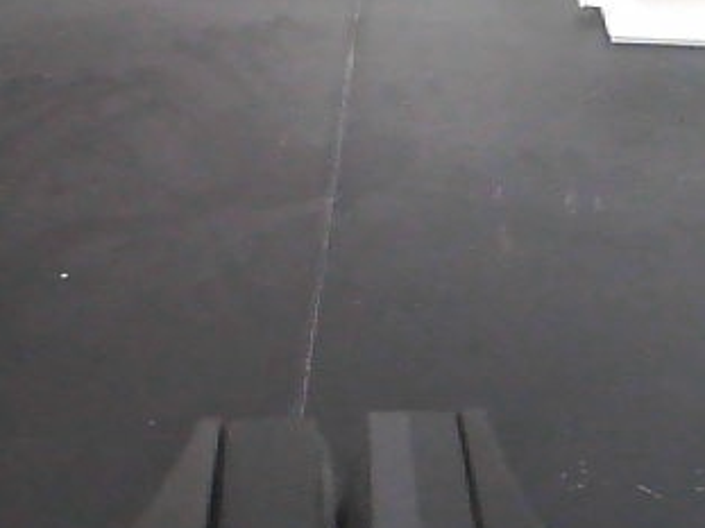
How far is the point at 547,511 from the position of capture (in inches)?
12.57

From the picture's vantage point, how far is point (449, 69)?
1.830 ft

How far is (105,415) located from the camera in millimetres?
346

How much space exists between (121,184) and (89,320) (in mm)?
91

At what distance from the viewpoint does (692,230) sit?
0.444 metres

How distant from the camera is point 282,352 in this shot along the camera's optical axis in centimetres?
37.3

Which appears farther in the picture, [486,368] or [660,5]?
[660,5]

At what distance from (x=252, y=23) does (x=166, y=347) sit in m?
0.277

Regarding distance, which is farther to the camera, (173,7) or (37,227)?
(173,7)

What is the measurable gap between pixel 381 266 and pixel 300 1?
0.871 ft

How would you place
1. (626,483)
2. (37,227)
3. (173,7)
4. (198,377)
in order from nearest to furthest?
(626,483)
(198,377)
(37,227)
(173,7)

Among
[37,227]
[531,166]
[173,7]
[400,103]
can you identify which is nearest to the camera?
[37,227]

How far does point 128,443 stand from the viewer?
0.337m

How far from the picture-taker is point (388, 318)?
389mm

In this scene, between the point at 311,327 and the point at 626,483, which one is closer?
the point at 626,483

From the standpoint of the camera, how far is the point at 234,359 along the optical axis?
0.369 meters

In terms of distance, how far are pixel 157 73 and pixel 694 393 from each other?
11.99 inches

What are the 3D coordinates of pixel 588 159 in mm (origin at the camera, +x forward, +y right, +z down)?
(486, 102, -45)

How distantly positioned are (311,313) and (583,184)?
0.145 meters

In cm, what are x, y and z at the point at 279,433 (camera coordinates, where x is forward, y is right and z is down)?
(10.6, -0.7, 1.6)

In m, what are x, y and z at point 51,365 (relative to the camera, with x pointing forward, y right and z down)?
(0.365, -0.098, 0.033)

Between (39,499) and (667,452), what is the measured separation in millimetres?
184

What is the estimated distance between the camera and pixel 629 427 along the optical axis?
0.349 meters
